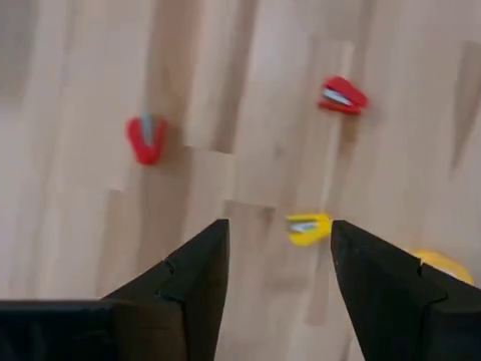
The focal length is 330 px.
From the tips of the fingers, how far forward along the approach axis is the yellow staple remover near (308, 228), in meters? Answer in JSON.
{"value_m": 0.145}
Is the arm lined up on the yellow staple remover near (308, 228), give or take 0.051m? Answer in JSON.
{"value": false}
